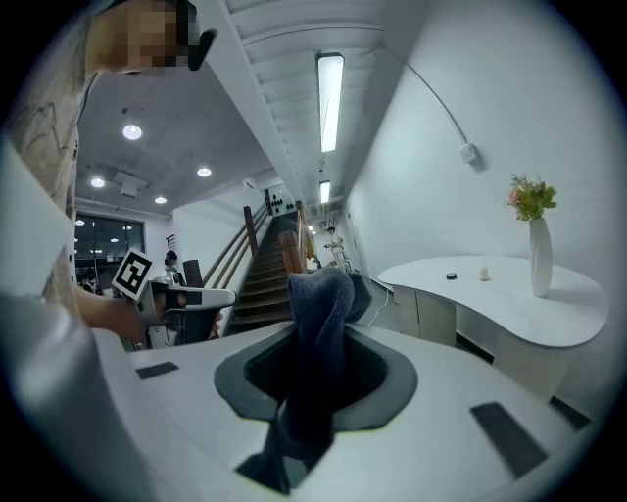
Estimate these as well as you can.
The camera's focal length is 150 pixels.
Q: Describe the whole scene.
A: This is a wide fisheye view of an indoor space with white walls, a staircase in the middle and bright ceiling lights. On the right, a white curved table holds a white vase of flowers and a couple of small items. In the foreground, a dark cloth-like item sits at the gripper, and part of a person is visible on the left near a black-and-white square marker.
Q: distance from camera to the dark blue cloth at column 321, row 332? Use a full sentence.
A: The distance between the lens and the dark blue cloth at column 321, row 332 is 0.09 m.
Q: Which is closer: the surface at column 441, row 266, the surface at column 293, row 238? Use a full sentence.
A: Of the surface at column 441, row 266 and the surface at column 293, row 238, the camera is closer to the surface at column 441, row 266.
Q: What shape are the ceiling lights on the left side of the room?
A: Round
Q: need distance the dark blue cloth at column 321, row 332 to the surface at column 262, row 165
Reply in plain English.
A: Straight-line distance, the dark blue cloth at column 321, row 332 to the surface at column 262, row 165: 6.15 m.
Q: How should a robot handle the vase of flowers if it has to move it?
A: Grip the vase gently around its body and keep it upright so it doesn't tip or spill.
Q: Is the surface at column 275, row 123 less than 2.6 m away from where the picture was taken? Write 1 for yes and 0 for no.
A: 1
